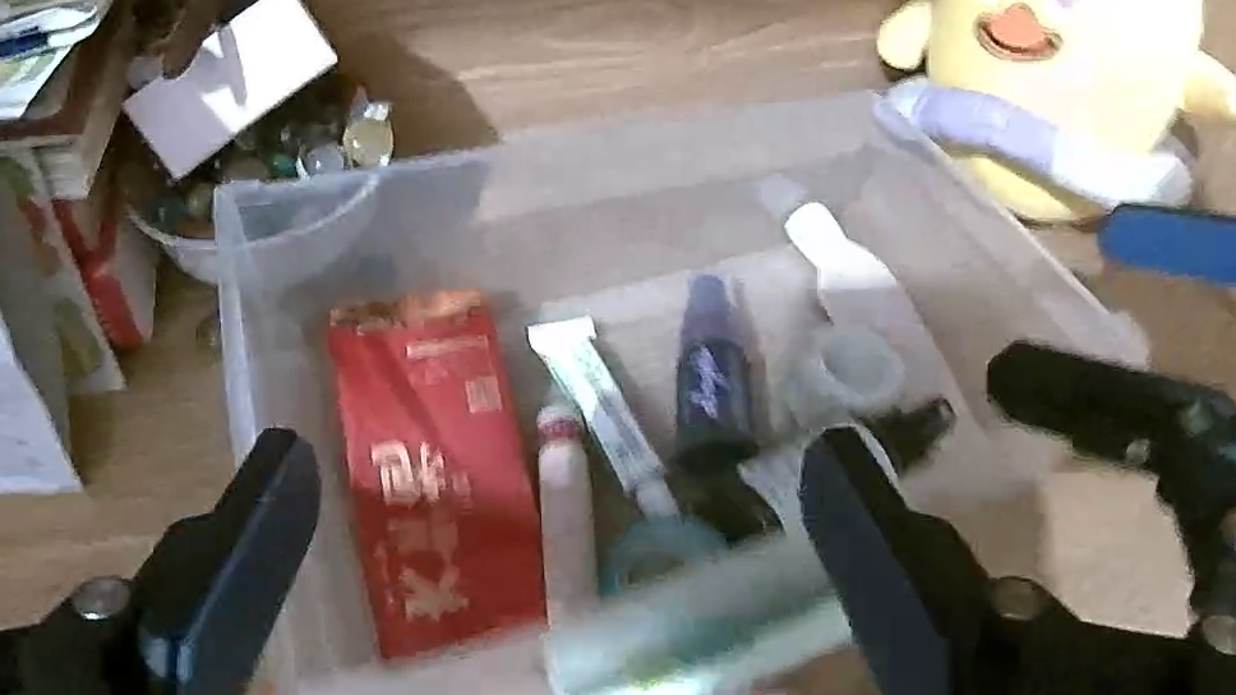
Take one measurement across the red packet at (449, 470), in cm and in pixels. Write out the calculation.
Physical size: about 5.6 cm
Edges: (348, 490), (524, 456)
Apparent size = sqrt((524 - 348)^2 + (490 - 456)^2) = 179 px
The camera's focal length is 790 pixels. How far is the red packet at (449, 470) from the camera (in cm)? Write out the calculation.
Depth = focal length * physical size / apparent size = 790 * 5.6 / 179 = 24.7 cm
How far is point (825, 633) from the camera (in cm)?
20.0
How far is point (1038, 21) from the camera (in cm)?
30.6
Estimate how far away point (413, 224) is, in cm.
26.3
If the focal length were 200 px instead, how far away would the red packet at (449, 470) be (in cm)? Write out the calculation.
Depth = focal length * physical size / apparent size = 200 * 5.6 / 179 = 6.3 cm
